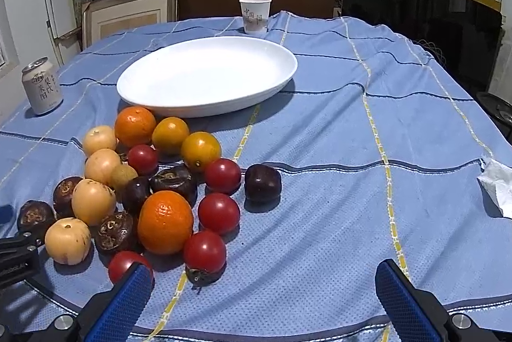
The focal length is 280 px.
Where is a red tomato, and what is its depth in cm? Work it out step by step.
Pixel: (204, 251)
Edges: (184, 246), (226, 255)
Apparent size = √((226 - 184)² + (255 - 246)²) = 43 px
Real size ≈ 2.8 cm
Distance = focal length · real size / apparent size = 280 · 2.8 / 43 = 18.2 cm
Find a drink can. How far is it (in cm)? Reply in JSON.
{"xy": [40, 85], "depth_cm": 32.7}
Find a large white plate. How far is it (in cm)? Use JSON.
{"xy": [204, 77], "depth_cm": 39.4}
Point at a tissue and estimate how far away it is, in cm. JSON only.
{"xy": [503, 181], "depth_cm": 21.0}
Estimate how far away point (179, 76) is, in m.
0.397
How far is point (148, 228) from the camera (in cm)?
17.2
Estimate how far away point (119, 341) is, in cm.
7.4
